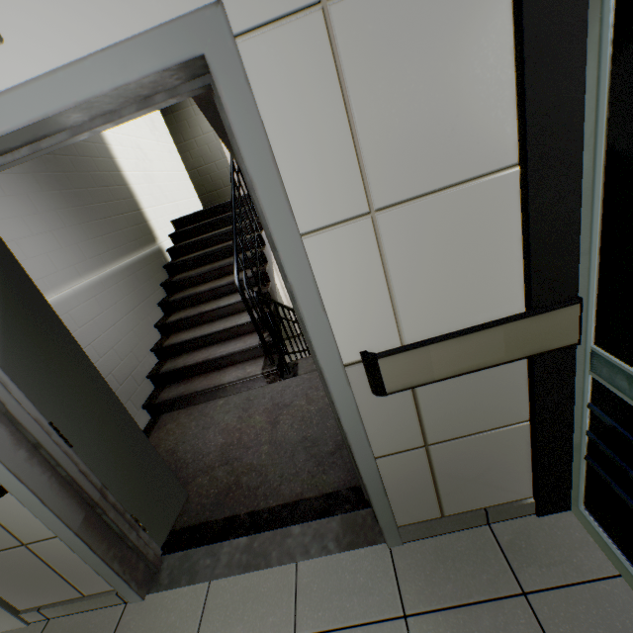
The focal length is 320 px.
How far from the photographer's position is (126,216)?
13.2 ft

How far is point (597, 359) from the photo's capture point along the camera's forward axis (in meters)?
1.07

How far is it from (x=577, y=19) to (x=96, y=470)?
2.56 m

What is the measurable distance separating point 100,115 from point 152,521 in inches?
85.6

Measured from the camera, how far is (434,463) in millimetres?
1401

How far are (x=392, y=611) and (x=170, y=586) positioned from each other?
1.23 m

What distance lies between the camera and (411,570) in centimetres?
150

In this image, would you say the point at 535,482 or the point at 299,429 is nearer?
the point at 535,482

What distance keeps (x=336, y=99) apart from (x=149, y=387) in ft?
11.7

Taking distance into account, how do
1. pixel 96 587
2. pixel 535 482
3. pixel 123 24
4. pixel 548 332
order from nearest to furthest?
pixel 123 24, pixel 548 332, pixel 535 482, pixel 96 587

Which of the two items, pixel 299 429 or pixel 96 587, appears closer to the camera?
pixel 96 587

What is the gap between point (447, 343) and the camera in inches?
42.8

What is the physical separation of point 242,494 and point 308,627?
0.90 metres

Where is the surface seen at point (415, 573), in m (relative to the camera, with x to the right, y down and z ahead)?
(0.46, 1.20, 1.48)

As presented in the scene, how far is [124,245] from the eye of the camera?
3803 mm

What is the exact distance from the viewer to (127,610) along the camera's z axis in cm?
173

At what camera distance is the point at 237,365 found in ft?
11.3

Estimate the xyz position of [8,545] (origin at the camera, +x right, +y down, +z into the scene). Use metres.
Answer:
(-1.52, 1.13, 1.56)

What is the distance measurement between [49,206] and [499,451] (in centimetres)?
394

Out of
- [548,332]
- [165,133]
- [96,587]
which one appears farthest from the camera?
[165,133]

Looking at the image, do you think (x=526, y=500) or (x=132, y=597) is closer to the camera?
(x=526, y=500)

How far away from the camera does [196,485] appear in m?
2.37

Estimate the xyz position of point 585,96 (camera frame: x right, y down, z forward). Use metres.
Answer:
(0.69, -0.57, 0.81)
